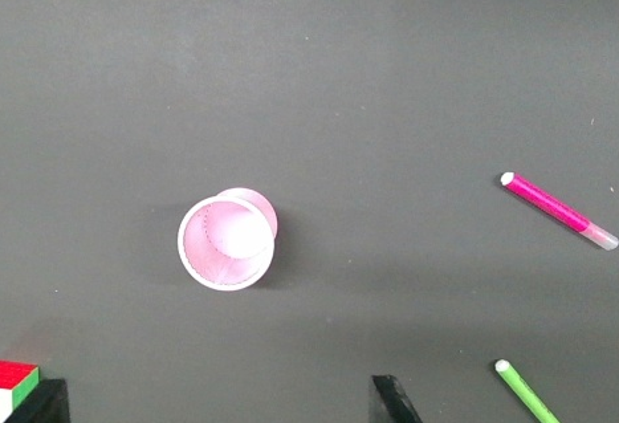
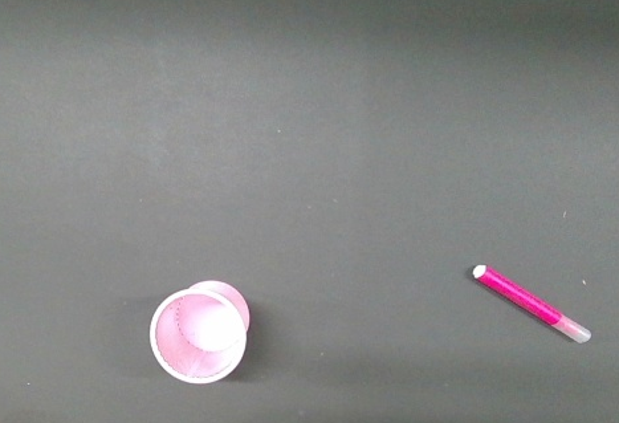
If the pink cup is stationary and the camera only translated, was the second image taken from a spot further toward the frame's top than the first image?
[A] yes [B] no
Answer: [A] yes
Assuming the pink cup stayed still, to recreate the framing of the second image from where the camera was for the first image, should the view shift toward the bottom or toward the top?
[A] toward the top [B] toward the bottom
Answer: [A] toward the top
